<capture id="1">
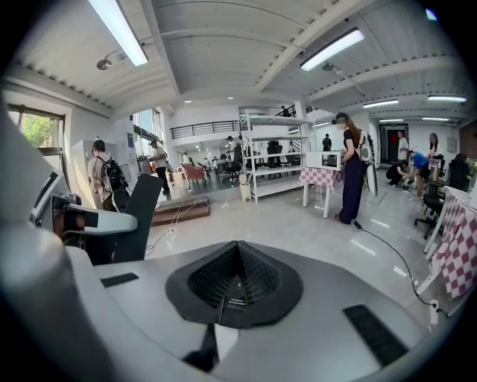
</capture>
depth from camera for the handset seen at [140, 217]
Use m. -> about 0.14 meters
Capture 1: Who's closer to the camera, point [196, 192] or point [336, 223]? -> point [336, 223]
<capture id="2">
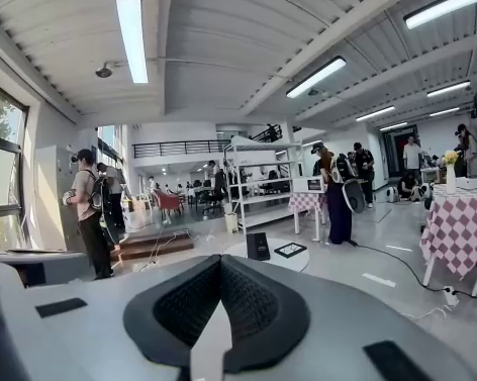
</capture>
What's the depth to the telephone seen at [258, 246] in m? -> about 0.82 meters
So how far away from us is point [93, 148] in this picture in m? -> about 2.82 meters
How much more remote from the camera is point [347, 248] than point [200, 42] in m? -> about 0.47 meters
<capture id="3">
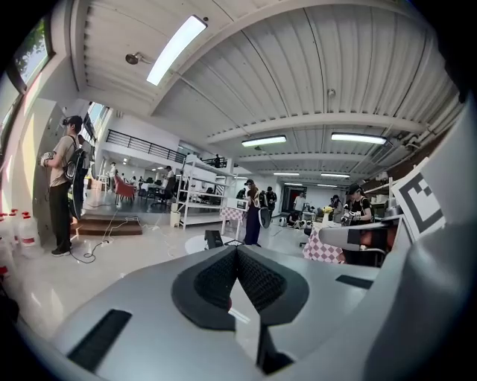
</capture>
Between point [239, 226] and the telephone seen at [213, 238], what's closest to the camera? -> the telephone seen at [213, 238]
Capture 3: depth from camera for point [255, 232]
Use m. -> about 2.35 meters
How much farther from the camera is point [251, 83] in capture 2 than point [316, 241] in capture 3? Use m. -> 1.21 meters
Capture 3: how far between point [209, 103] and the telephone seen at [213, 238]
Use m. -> about 2.47 meters
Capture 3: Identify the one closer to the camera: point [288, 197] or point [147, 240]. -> point [147, 240]
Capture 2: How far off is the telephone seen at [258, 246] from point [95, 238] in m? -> about 1.92 meters
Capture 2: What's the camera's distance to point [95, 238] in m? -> about 1.35 meters
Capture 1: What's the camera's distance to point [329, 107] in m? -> about 2.93 meters
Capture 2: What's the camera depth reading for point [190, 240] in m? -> about 2.63 meters
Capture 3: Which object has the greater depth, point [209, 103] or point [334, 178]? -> point [334, 178]
